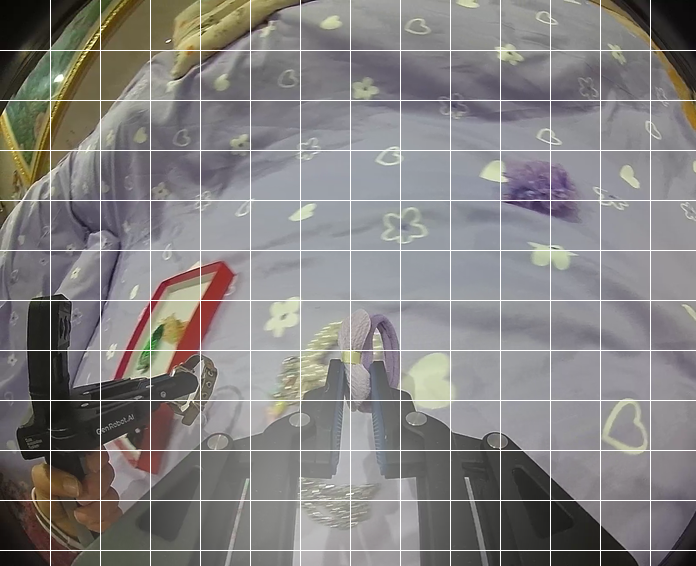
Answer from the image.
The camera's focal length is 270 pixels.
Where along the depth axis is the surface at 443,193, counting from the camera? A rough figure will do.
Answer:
Roughly 26 cm.
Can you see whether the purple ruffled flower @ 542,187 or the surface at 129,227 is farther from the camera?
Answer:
The surface at 129,227 lies farther out.
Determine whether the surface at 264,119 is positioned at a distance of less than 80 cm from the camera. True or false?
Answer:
True.
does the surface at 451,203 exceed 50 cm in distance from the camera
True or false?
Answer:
False.
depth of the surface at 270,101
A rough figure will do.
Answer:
I'd estimate 37 cm.
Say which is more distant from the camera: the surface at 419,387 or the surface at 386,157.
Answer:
I'd go with the surface at 386,157.
